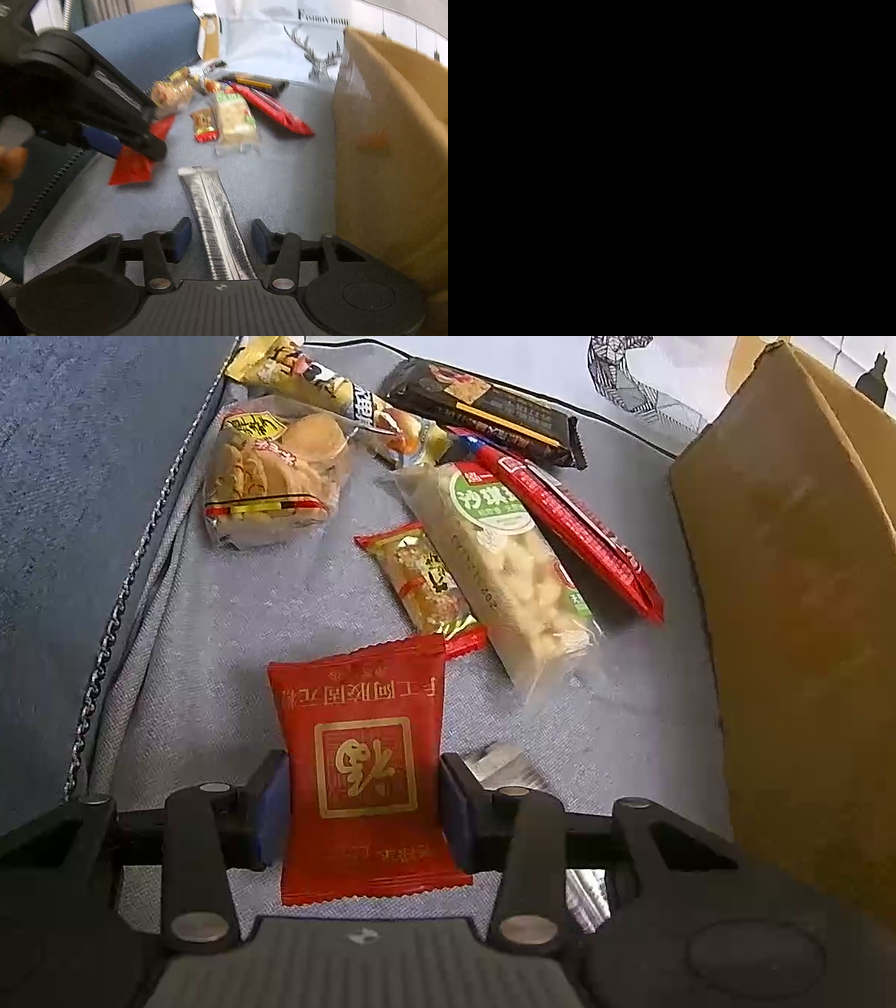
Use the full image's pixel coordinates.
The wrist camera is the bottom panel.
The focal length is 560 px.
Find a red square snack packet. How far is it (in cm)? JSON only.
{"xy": [364, 768], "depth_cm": 14.2}
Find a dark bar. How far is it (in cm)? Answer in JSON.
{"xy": [478, 408], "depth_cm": 28.3}
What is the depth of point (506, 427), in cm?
28.2
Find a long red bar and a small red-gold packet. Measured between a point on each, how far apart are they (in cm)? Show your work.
Long red bar: pixel (578, 527), depth ≈ 24.3 cm
Small red-gold packet: pixel (422, 580), depth ≈ 23.0 cm
Offset across the image ≈ 8.0 cm
Depth offset = 24.3 - 23.0 = 1.3 cm
Distance = √(offset across the image² + depth offset²) = √(8.0² + 1.3²) = 8.1 cm
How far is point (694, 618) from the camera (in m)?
0.28
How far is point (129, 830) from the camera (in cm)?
8.6
